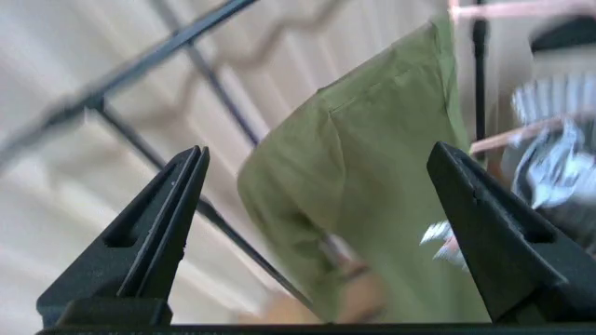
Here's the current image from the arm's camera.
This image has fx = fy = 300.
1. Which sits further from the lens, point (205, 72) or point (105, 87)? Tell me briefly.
Farther: point (205, 72)
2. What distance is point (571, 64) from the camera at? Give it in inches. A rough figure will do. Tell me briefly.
Its depth is about 44 inches.
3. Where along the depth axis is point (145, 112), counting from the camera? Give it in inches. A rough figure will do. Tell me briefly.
I'd estimate 27 inches.
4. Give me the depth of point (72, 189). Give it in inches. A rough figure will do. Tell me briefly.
I'd estimate 27 inches.
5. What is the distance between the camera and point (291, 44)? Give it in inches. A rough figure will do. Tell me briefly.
Roughly 28 inches from the viewpoint.
